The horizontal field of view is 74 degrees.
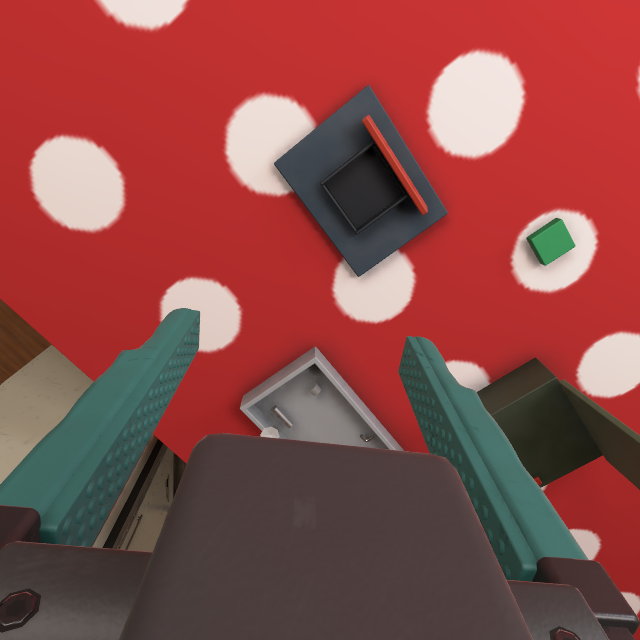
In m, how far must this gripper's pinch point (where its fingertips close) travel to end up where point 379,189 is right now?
0.40

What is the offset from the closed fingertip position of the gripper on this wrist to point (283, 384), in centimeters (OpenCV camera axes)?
(-4.5, 8.3, 43.0)

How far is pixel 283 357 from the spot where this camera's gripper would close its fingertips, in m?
0.46

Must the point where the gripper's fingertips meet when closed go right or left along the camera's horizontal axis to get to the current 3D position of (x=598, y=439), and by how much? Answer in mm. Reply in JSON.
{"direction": "right", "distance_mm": 390}

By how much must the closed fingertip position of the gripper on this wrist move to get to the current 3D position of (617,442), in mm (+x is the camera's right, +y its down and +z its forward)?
(366, 139, 339)

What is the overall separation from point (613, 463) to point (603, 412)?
0.531 feet

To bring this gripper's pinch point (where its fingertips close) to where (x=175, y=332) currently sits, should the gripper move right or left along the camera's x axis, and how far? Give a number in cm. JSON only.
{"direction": "left", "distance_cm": 4.2}

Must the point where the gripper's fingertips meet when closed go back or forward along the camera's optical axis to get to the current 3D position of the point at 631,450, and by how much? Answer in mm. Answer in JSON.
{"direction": "forward", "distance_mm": 310}

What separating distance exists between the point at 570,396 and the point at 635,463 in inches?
3.95

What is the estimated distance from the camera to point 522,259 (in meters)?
0.57

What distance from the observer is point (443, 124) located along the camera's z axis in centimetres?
50.4

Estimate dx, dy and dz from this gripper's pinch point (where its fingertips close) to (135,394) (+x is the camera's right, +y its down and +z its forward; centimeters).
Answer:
(-4.0, 1.0, -6.2)

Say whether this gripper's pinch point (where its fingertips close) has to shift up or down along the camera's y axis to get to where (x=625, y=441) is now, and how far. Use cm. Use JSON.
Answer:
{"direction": "down", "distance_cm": 12.9}

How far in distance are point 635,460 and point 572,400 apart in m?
0.10

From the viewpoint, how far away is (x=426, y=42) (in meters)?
0.47

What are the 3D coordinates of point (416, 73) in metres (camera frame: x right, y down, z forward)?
(0.111, -0.283, 0.482)

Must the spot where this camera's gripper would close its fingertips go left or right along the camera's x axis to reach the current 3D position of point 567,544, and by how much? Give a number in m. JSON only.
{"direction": "right", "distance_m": 0.055}

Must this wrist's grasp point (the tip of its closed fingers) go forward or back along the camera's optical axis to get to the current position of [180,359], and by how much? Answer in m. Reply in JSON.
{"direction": "back", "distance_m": 0.031}

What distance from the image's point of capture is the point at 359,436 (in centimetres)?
66.9

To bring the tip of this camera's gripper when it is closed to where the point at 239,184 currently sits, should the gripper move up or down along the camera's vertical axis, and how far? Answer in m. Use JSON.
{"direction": "up", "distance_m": 0.178}
